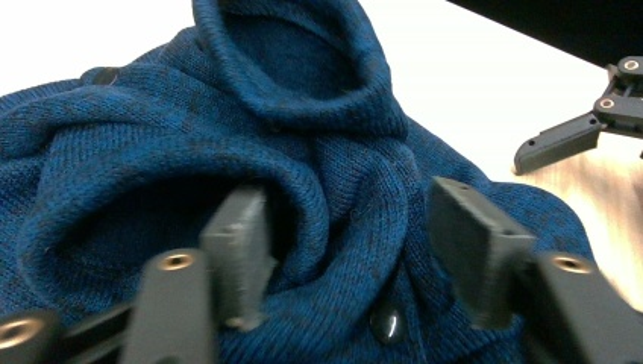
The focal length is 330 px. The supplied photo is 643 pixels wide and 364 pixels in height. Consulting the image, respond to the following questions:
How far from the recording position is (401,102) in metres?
0.21

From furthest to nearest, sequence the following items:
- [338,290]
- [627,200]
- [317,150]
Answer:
1. [627,200]
2. [317,150]
3. [338,290]

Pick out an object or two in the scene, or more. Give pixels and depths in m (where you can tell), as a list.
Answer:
- rolled collar [296,69]: 0.133 m
- button [385,326]

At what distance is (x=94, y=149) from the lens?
0.10 meters

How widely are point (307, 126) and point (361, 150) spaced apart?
0.03 metres

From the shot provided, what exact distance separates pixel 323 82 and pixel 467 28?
0.680 feet

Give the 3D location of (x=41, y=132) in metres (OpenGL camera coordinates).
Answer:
(-0.099, 0.018, -0.115)

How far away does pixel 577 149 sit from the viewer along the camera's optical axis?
17.5 cm

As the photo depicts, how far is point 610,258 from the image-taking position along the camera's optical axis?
0.17 m

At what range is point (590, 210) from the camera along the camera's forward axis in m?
0.19

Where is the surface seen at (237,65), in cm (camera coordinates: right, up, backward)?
(-3.1, 4.3, -12.1)

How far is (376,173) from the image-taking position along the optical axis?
116mm

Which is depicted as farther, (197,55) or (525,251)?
(197,55)

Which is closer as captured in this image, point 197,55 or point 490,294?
point 490,294

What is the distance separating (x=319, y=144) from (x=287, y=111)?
0.075ft

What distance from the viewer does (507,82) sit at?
9.54 inches

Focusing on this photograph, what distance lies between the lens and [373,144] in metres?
0.12

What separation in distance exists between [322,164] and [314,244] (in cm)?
3.8
